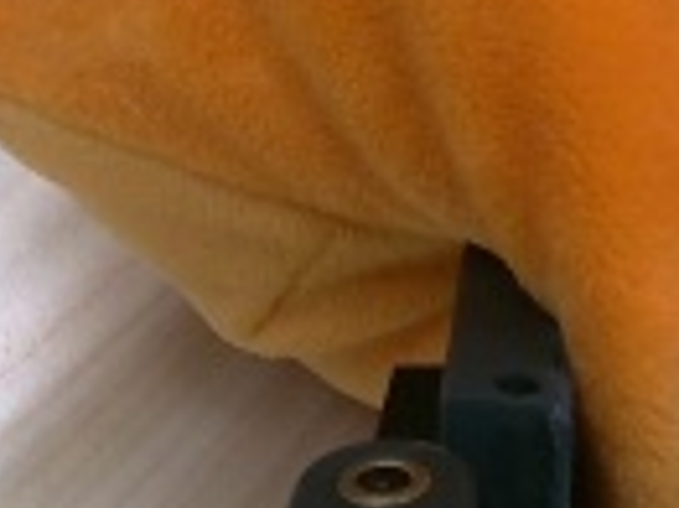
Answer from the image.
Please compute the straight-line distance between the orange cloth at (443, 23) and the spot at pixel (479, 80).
About 0.8 centimetres, straight-line.

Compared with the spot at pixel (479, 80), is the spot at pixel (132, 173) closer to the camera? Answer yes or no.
No.

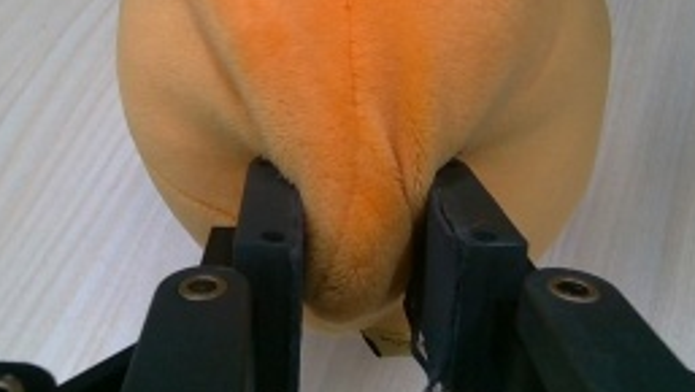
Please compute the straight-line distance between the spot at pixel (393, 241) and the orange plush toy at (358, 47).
About 2.9 centimetres, straight-line.

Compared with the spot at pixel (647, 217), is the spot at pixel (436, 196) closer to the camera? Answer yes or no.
Yes.

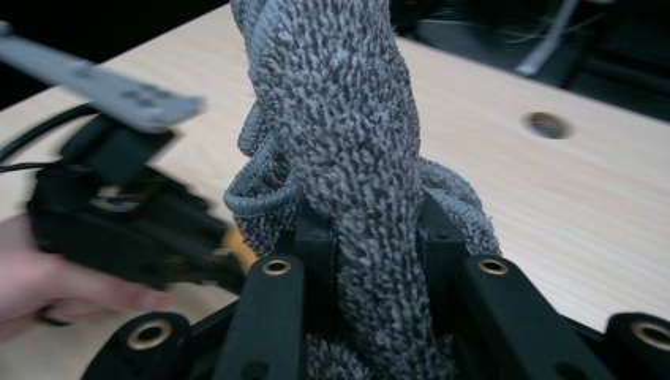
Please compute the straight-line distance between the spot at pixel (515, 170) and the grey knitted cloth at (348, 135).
About 33.9 centimetres, straight-line.

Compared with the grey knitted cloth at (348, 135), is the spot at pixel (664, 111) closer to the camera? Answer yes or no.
No.

